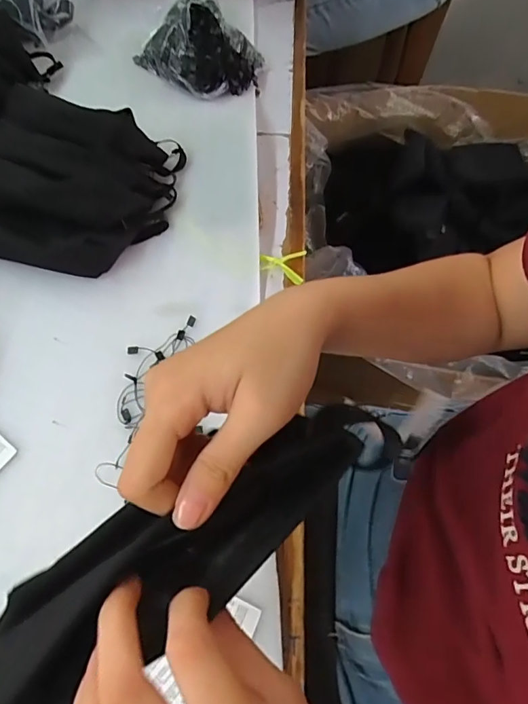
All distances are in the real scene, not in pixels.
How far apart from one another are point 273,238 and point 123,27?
41.3cm

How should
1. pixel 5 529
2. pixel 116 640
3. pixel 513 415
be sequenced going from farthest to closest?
pixel 5 529
pixel 513 415
pixel 116 640

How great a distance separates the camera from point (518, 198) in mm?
919

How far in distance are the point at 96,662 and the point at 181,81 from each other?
0.630 metres

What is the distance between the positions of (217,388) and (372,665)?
28.5 cm

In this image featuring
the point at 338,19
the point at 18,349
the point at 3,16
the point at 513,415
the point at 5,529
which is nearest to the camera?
the point at 513,415

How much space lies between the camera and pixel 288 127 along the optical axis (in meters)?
0.588

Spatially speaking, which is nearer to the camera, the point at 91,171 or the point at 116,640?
the point at 116,640

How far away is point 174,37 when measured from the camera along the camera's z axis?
57.6 cm

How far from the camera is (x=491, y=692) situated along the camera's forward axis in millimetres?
285

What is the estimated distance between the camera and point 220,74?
1.875 ft

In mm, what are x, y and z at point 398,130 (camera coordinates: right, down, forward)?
(274, -453, 931)

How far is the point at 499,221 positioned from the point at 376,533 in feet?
2.484

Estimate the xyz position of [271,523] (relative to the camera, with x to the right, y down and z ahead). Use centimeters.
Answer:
(0.3, 8.3, 23.4)

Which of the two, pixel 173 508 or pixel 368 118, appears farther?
pixel 368 118

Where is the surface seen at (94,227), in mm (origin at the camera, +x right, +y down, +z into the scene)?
(-175, -129, 460)

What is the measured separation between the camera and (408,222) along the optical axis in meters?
0.886

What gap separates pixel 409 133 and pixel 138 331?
2.519ft

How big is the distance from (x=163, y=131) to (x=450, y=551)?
53.0 centimetres

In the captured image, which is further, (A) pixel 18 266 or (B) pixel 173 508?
(A) pixel 18 266

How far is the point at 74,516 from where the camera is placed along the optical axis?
394mm

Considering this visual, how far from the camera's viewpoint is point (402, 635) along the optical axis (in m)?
0.333

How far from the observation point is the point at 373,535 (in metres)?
0.387
